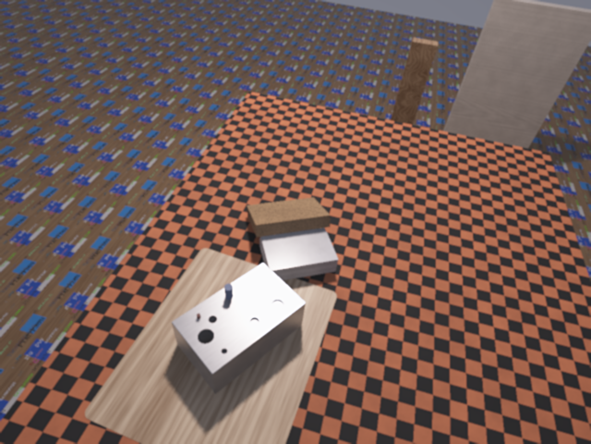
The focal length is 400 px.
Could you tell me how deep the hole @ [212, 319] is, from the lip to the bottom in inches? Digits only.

0.5

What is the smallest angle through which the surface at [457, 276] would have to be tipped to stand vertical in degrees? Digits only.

90

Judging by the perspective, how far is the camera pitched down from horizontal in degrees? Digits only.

45

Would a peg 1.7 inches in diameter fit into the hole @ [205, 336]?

no

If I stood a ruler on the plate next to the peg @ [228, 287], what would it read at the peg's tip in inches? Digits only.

0.9

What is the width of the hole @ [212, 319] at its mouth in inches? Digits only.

0.5

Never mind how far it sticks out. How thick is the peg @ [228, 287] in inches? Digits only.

0.5

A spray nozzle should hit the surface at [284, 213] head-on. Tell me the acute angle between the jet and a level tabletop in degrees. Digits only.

68

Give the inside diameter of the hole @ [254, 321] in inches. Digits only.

0.5

